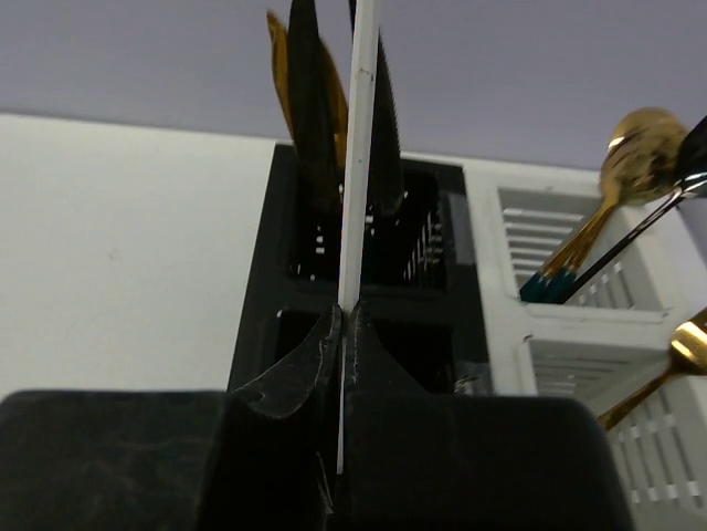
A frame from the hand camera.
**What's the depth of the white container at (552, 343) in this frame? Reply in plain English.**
The range from the camera to the white container at (552, 343) is 19.8 cm.

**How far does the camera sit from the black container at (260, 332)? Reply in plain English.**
In camera coordinates, the black container at (260, 332) has a depth of 17.8 cm.

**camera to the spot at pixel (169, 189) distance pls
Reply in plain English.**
The range from the camera to the spot at pixel (169, 189) is 37.1 cm.

